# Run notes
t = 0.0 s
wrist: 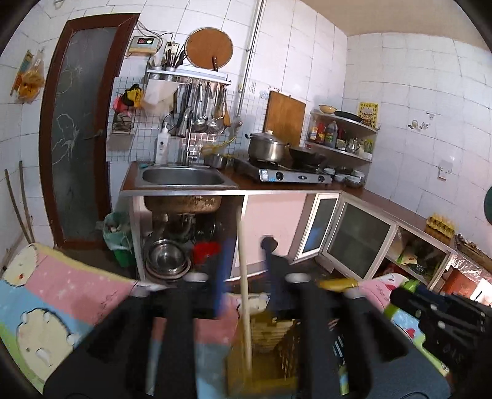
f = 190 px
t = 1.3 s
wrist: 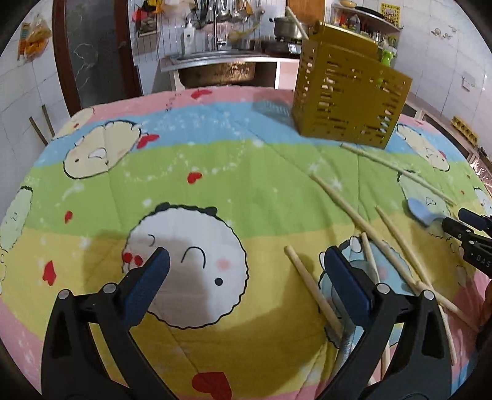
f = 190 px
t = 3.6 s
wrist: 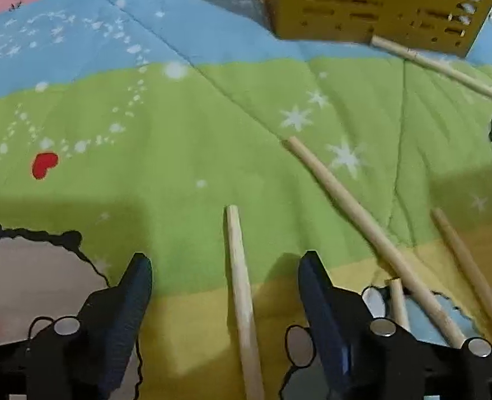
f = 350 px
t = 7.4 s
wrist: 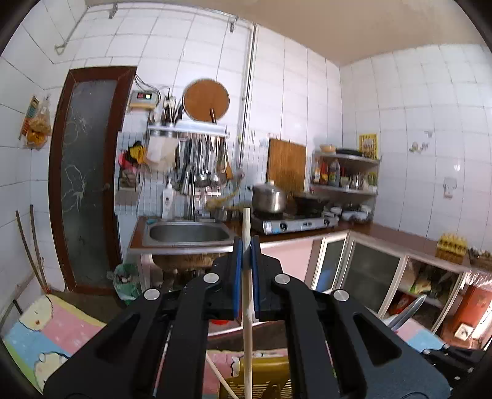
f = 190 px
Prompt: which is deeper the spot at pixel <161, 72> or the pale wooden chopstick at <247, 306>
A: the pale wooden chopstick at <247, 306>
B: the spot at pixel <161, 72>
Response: B

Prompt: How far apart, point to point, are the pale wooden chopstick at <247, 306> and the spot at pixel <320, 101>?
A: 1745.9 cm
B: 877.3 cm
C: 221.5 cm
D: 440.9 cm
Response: C

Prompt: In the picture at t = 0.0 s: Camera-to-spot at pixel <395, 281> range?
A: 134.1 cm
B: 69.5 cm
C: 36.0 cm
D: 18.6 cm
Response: C

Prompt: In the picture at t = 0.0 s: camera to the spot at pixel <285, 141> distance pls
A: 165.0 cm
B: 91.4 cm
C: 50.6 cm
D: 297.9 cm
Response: A

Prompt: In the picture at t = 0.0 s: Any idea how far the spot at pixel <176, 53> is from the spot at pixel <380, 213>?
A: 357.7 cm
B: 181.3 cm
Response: B

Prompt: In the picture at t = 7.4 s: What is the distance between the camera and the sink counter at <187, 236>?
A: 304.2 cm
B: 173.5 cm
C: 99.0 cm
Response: C

